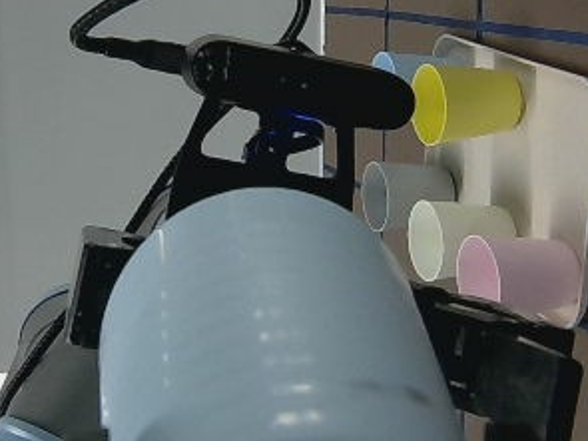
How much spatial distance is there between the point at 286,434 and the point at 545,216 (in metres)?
0.754

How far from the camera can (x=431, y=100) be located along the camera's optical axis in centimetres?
87.9

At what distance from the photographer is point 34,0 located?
150.1cm

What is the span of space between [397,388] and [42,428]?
1.037ft

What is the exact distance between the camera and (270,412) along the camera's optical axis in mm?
136

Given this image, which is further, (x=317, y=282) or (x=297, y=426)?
(x=317, y=282)

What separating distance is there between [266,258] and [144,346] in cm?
2.7

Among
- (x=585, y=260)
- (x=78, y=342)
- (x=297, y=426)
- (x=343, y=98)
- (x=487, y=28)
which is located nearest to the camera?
(x=297, y=426)

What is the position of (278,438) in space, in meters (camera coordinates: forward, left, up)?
(0.132, 0.002, -0.030)

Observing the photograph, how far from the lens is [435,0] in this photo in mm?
1025

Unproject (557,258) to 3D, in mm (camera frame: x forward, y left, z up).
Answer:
(801, -220, -31)

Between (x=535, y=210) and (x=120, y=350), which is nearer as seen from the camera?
(x=120, y=350)

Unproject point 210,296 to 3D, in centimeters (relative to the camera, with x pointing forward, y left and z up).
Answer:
(16.7, 1.5, -1.3)

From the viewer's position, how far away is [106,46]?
32.1cm

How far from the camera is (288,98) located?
330mm

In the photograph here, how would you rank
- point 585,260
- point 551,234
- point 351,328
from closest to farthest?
1. point 351,328
2. point 585,260
3. point 551,234

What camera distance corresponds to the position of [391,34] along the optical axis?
114.9cm

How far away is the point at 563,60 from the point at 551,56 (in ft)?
0.059

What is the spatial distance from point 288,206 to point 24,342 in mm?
375

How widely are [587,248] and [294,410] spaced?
0.699 metres

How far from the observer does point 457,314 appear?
276 mm

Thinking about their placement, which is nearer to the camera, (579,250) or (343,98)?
(343,98)

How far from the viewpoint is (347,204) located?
1.011ft
